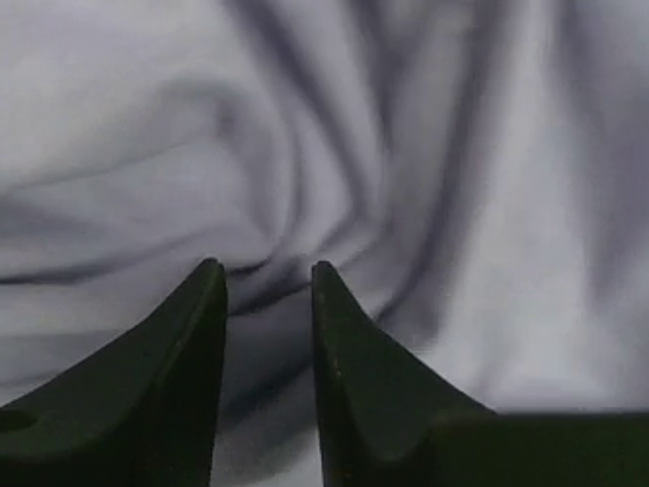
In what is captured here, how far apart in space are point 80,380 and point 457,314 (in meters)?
0.098

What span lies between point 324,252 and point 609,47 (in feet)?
0.241

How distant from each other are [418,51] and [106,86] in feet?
0.203

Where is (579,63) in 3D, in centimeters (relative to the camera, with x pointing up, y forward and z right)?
(3.8, 16.1, 5.4)

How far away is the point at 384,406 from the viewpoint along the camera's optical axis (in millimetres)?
81

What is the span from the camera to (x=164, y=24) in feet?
0.441

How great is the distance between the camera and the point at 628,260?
0.176 m

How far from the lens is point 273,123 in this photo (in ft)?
0.479

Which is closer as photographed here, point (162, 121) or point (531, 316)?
point (162, 121)

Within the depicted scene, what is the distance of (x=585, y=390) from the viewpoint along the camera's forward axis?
185 mm

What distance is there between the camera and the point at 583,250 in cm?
17.5

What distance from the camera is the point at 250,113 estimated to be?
14.5 centimetres

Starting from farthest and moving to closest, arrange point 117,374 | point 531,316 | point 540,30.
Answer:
1. point 531,316
2. point 540,30
3. point 117,374

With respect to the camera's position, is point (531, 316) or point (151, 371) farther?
point (531, 316)

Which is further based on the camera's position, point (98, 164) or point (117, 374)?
point (98, 164)

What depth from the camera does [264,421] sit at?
0.162 metres

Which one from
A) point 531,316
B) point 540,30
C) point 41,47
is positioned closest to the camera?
point 41,47

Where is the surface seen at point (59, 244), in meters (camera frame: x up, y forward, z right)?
(0.000, 0.146, -0.051)

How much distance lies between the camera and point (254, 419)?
16.1 centimetres

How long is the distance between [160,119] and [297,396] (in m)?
0.064

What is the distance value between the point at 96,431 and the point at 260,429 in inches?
3.74

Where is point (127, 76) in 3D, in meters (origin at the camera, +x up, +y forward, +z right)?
(0.030, 0.135, -0.036)

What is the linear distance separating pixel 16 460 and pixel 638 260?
0.524 ft
